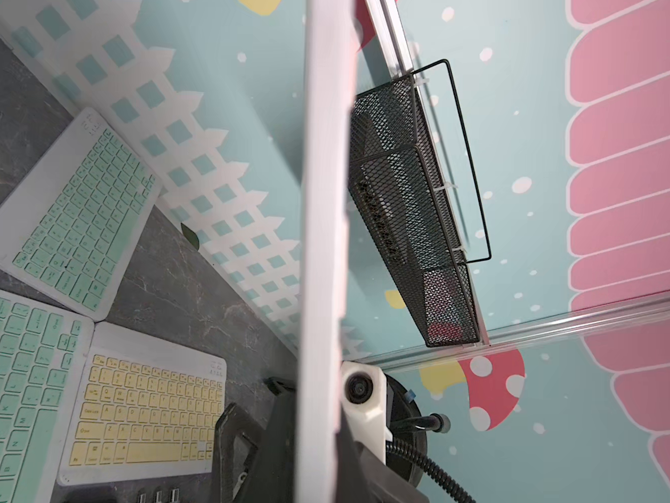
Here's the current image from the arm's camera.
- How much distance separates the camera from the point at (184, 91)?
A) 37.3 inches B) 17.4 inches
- B)
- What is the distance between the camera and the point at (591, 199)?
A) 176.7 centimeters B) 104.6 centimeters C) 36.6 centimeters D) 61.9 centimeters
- D)
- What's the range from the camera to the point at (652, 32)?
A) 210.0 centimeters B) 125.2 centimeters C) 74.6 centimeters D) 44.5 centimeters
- D)
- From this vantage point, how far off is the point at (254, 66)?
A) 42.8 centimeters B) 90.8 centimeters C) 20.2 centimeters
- A)
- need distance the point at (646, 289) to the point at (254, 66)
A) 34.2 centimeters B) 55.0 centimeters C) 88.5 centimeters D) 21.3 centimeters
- C)
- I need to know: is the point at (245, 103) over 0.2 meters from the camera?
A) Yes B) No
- A)
